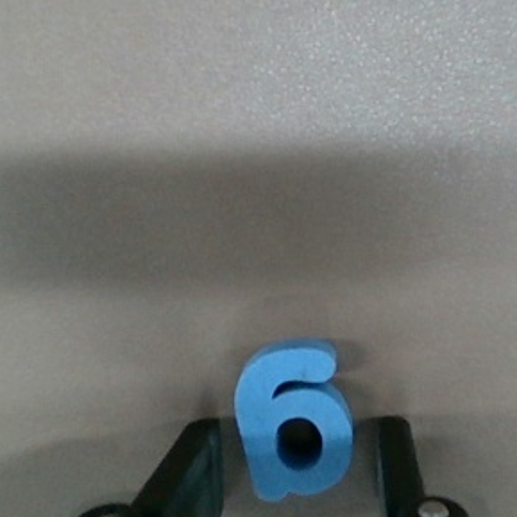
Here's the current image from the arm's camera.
**5.6cm wide hole, the small blue letter pass or not
Write 1 for yes and 0 for no.**
1

